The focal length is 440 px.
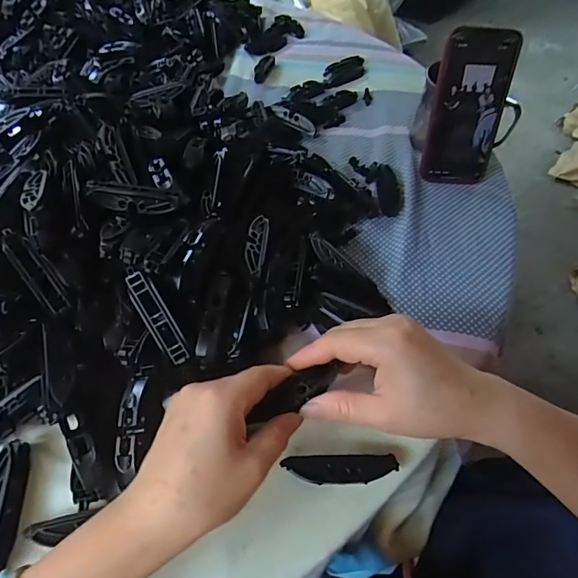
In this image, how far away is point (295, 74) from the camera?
695mm

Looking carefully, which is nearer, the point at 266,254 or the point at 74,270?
the point at 74,270

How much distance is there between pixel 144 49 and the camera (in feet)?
2.276

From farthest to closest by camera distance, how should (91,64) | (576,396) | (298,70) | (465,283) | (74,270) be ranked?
(576,396) → (298,70) → (91,64) → (465,283) → (74,270)

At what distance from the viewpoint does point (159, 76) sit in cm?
59.9

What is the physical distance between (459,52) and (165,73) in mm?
376

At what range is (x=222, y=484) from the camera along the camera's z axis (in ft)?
0.753

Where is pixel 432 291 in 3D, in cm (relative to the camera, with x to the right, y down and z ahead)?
(13.8, 0.2, 42.9)

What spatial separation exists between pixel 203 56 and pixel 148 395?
22.85 inches

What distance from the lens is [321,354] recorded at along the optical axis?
28.2 centimetres

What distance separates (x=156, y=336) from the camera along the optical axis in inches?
12.92

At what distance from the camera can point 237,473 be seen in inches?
9.26

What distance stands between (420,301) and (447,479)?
0.212 metres

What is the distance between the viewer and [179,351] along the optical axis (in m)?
0.330

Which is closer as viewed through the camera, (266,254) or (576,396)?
(266,254)

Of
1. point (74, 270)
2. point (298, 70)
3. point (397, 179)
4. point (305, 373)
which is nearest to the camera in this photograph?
point (305, 373)

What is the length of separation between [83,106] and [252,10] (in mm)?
508

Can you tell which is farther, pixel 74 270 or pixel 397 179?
pixel 397 179

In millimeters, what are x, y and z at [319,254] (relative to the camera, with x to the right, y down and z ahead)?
(28, -32, 410)

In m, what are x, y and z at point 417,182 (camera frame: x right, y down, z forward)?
(0.154, -0.128, 0.531)

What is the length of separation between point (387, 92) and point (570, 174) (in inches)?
71.39

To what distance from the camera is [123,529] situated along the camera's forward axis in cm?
22.2
